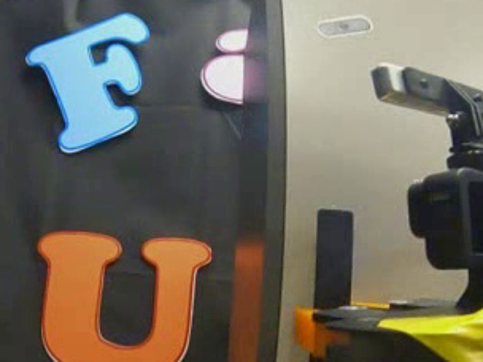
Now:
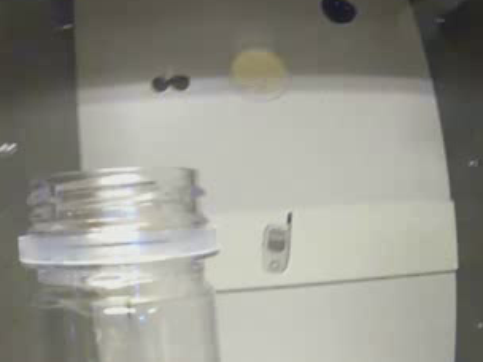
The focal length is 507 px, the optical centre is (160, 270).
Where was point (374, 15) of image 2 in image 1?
hidden
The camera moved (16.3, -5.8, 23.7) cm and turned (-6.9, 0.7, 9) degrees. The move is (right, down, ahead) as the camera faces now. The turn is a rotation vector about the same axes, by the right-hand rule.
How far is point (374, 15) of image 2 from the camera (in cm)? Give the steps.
Match in image 1: hidden, so can't triangulate
Depth ≈ 42.2 cm
